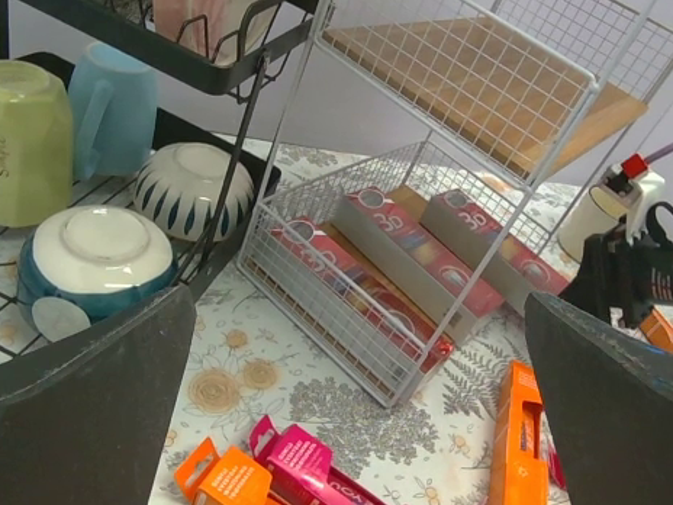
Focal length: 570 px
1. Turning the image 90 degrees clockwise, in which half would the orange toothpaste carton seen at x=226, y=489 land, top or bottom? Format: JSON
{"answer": "top"}
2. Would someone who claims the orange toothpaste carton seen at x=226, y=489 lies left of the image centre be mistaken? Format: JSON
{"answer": "no"}
